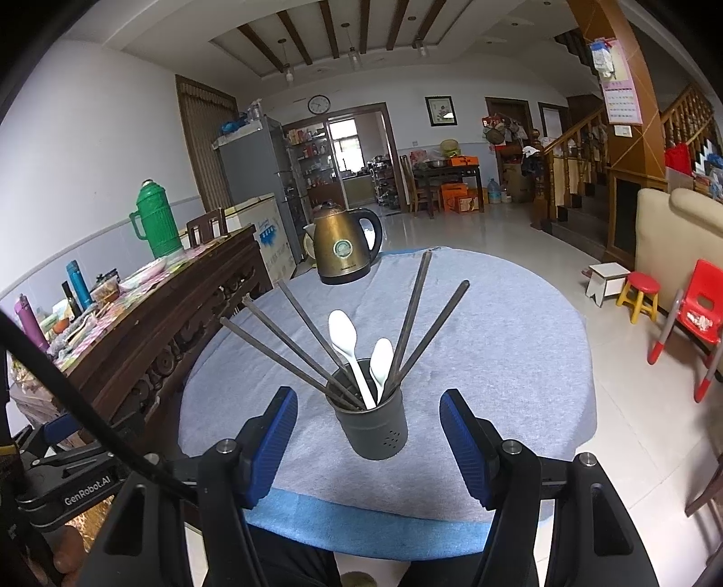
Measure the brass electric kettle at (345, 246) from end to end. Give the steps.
Real size ≈ 21.0 cm
Edge pixels: (342, 283), (350, 210)
Size in the image = sqrt((350 - 342)^2 + (283 - 210)^2) = 73 px
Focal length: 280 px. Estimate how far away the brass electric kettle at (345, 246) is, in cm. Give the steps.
Distance from the camera = focal length * real size / size in the image = 280 * 21.0 / 73 = 80.5 cm
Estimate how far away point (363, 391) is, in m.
0.302
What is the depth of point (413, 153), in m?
4.038
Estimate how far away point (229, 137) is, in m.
2.321
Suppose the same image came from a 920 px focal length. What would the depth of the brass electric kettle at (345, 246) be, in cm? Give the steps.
Distance from the camera = focal length * real size / size in the image = 920 * 21.0 / 73 = 264.7 cm
